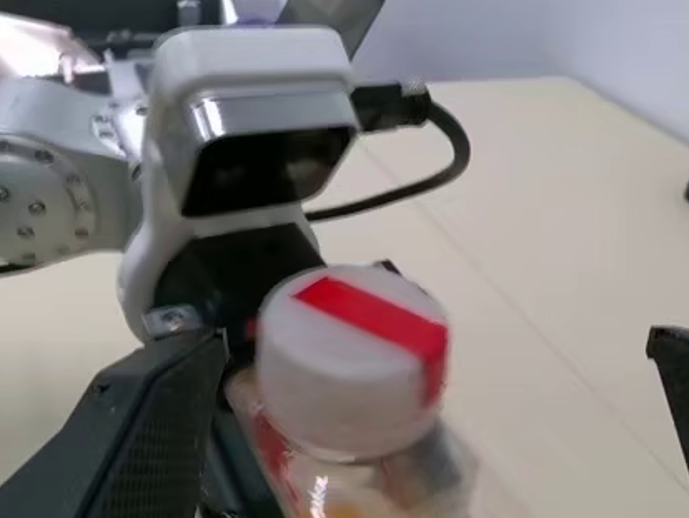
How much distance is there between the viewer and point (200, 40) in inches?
5.77

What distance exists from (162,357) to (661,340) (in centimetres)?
7.4

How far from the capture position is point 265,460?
0.131m

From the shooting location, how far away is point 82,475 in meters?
0.062

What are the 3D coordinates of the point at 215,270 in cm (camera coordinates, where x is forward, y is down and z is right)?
(17.6, 0.3, -3.4)

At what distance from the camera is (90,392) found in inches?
3.04

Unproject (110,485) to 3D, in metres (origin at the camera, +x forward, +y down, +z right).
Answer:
(0.063, 0.022, -0.022)

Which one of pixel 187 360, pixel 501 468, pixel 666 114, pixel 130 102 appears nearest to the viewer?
pixel 187 360

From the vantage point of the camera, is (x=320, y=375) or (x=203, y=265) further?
(x=203, y=265)

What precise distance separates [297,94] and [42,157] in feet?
0.365

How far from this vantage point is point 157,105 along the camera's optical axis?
151 millimetres

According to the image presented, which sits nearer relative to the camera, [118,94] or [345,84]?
[345,84]

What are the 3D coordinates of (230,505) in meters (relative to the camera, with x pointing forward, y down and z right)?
(0.131, 0.050, -0.023)

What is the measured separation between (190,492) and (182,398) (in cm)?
1.2

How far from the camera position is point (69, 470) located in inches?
2.49

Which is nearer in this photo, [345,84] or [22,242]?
[345,84]

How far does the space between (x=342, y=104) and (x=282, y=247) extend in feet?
0.161

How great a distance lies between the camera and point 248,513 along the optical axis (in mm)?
130

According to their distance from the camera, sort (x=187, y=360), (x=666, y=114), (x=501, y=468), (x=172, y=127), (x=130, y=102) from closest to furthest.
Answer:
(x=187, y=360) → (x=172, y=127) → (x=130, y=102) → (x=501, y=468) → (x=666, y=114)

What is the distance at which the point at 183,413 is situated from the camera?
0.082 m

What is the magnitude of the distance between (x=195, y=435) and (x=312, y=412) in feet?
0.133

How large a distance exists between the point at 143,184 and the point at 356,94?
65mm

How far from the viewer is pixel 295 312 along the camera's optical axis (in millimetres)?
132
